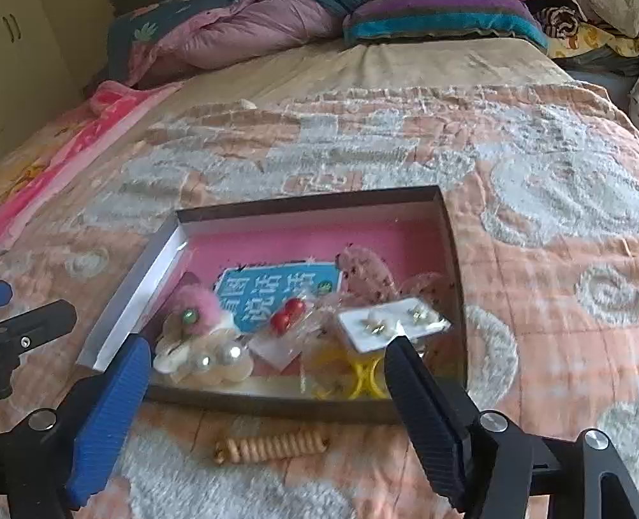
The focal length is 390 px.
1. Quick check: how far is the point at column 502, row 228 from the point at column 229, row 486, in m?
0.330
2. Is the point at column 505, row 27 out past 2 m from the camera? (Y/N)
N
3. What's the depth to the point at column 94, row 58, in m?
2.198
